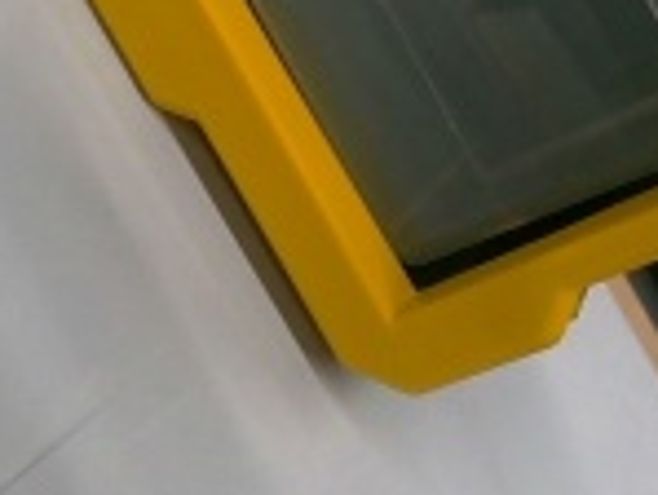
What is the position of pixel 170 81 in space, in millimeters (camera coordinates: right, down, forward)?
(-32, -34, 191)

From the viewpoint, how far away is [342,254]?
189 millimetres

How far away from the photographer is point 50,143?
0.553 ft

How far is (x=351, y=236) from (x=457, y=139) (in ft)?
0.091

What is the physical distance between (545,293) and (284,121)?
58 mm

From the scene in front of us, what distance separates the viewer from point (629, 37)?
0.169 meters

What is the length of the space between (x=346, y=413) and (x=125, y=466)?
6.6cm

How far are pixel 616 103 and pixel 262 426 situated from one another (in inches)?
3.42

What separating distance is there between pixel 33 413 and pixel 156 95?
0.076m

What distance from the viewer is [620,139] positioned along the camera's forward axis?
176mm

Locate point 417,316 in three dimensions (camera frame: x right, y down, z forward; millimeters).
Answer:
(16, 13, 188)

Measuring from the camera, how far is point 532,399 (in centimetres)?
28.7

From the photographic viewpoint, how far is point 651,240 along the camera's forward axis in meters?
0.169

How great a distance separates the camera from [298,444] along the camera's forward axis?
0.192 m

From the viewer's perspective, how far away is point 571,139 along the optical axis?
180 millimetres

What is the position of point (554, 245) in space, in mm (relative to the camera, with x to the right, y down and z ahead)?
(39, -1, 178)

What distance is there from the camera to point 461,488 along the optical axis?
23.6cm

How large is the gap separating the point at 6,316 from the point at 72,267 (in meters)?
0.018
